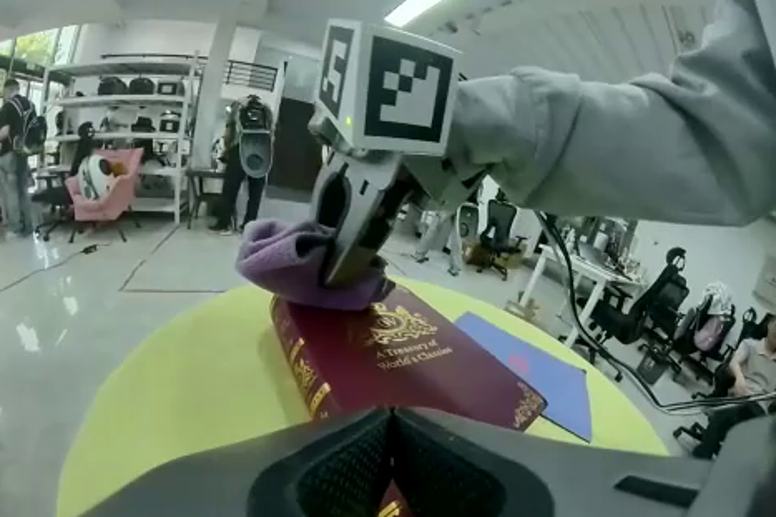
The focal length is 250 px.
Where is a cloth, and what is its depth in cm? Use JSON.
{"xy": [279, 258], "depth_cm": 16.8}
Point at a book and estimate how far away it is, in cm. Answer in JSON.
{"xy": [394, 353], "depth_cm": 19.8}
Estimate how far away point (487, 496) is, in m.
0.051
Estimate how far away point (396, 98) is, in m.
0.115
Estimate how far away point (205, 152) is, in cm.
265.3
